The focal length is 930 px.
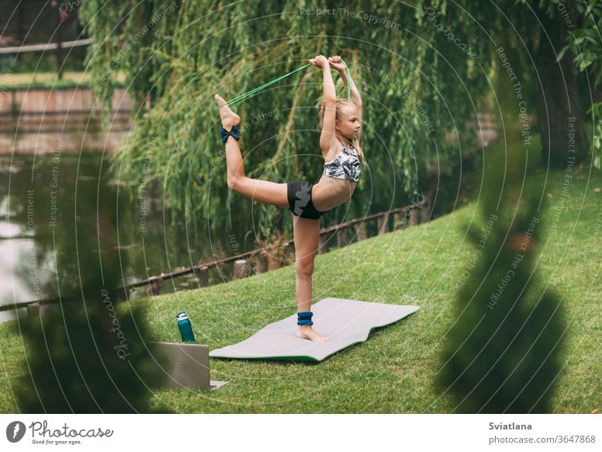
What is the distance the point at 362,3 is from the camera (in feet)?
40.1

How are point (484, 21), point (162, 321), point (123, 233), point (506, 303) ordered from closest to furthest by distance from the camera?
point (506, 303) → point (162, 321) → point (484, 21) → point (123, 233)

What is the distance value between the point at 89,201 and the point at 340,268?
3877mm

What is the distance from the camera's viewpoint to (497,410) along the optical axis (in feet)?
21.5

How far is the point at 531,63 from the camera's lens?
1448cm

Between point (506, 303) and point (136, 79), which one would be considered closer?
point (506, 303)

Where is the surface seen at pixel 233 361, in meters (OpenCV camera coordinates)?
(-0.56, 1.11, 7.65)

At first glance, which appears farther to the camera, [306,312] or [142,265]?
[142,265]

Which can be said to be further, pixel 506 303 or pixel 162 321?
pixel 162 321

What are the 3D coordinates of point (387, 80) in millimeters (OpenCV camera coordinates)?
(1106, -1860, 11953)

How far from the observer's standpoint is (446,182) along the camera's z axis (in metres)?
16.8

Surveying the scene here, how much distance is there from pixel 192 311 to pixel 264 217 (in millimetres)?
3631

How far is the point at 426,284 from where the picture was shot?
967 centimetres

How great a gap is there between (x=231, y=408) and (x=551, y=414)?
227cm

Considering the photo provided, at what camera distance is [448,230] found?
11766 millimetres

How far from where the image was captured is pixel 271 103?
12.2 metres

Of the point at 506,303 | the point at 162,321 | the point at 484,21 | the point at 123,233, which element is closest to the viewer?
the point at 506,303

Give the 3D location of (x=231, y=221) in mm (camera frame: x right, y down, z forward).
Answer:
(-1047, -64, 14102)

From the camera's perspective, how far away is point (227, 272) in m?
13.4

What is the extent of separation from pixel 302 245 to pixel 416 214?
7731mm

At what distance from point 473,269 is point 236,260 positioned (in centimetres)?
506

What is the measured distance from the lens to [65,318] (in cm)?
698

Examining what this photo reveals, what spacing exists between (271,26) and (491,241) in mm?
6201
